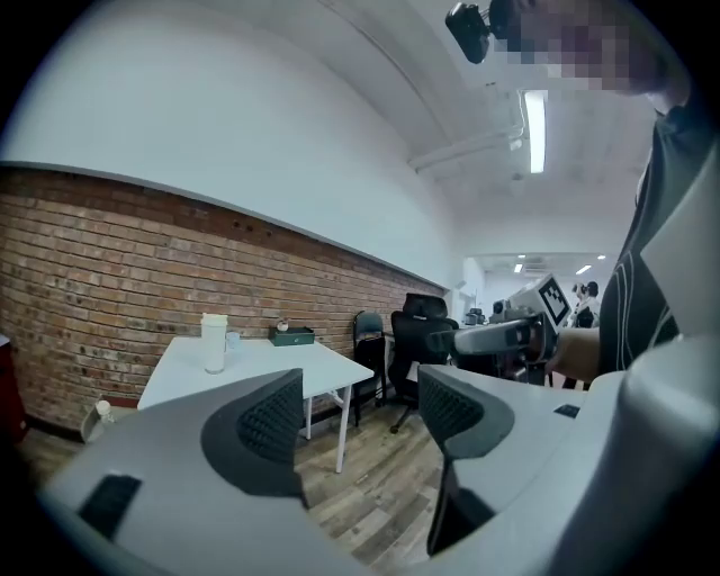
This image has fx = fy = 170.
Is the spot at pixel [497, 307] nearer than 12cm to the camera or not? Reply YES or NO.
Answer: NO
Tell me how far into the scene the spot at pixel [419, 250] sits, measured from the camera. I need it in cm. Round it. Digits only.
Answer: 191
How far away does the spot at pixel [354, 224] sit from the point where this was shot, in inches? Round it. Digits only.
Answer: 47
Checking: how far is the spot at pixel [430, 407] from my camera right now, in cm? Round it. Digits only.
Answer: 7
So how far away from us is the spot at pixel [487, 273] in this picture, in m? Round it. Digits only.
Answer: 4.87
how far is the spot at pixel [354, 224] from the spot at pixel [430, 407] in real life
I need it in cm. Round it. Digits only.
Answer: 124
